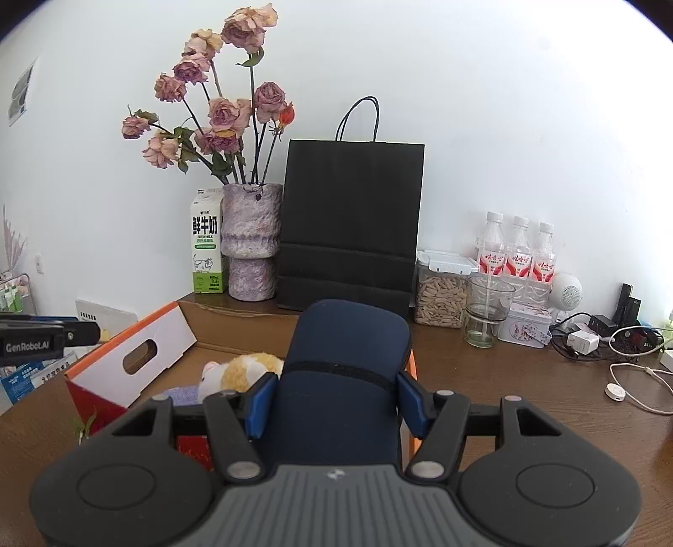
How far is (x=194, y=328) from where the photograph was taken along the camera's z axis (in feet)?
1.43

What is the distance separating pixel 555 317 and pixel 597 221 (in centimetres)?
25.6

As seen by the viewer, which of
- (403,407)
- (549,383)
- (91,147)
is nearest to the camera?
(403,407)

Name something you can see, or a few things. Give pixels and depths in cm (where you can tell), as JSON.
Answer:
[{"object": "small tin", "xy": [526, 330], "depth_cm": 50.4}, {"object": "seed jar", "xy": [442, 295], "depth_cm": 55.2}, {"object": "table", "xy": [526, 379], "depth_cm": 40.3}, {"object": "empty glass", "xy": [486, 312]}]

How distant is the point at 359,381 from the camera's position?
119 mm

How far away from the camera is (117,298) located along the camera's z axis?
0.89 metres

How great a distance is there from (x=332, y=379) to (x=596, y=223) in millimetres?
749

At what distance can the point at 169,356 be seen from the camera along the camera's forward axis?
14.97 inches

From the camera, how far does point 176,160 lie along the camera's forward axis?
0.50 metres

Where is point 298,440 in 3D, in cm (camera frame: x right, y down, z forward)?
(-1.4, 4.9, 10.5)

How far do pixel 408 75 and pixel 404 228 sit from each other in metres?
0.35

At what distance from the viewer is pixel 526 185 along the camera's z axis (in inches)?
21.23

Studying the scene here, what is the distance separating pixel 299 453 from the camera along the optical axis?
0.10 m

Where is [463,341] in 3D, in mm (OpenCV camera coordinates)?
(222, 66, 518)

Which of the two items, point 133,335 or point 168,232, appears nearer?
point 133,335

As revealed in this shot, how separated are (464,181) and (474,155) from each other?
63 millimetres

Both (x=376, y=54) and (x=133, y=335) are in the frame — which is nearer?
(x=133, y=335)

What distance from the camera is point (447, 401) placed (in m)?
0.09
